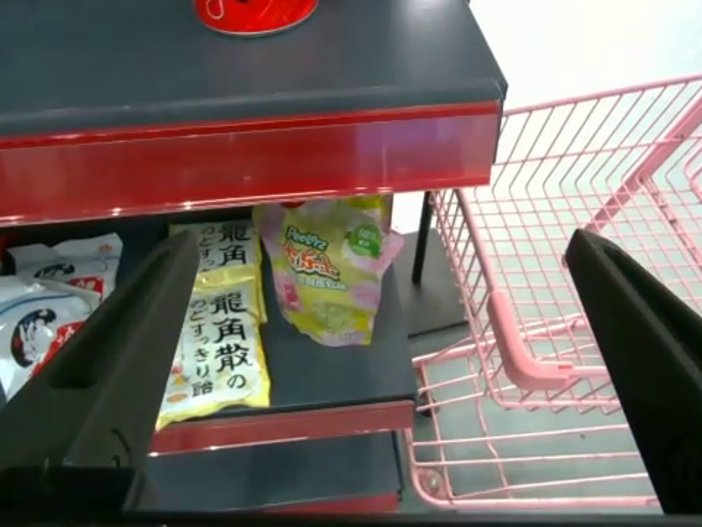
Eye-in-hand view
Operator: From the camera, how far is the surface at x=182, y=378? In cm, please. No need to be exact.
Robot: approximately 56 centimeters
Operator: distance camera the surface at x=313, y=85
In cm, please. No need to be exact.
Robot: approximately 22 centimeters
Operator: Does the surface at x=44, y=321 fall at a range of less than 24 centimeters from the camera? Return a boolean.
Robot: false
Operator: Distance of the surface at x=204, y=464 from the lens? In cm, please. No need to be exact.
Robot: approximately 89 centimeters
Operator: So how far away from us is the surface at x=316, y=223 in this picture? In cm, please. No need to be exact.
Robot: approximately 50 centimeters
